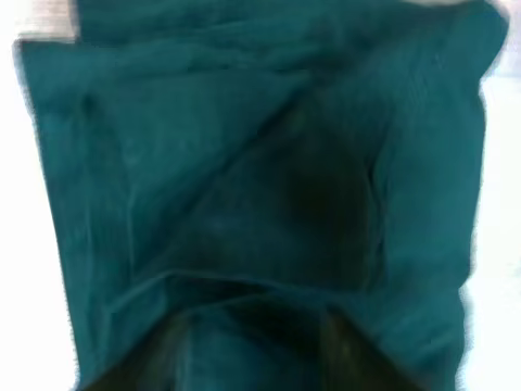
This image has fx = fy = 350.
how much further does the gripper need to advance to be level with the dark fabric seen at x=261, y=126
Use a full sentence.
In the gripper's forward direction, the gap from the tips to the dark fabric seen at x=261, y=126 measures 5 in.
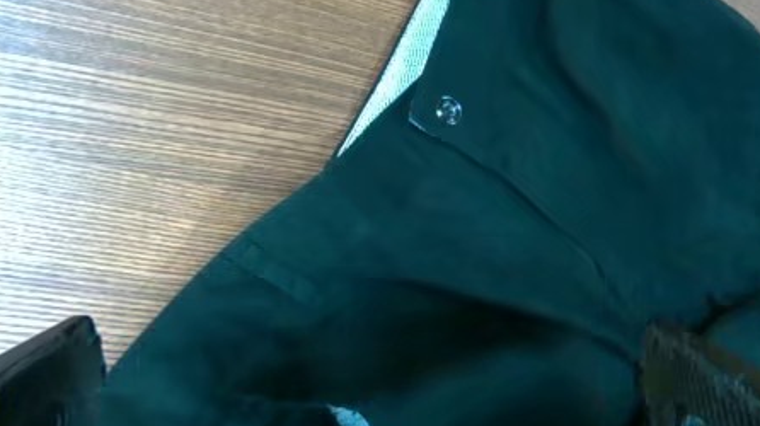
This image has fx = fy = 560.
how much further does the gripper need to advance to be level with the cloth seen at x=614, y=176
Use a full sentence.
In the gripper's forward direction, the gap from the tips to the cloth seen at x=614, y=176 measures 8 in.
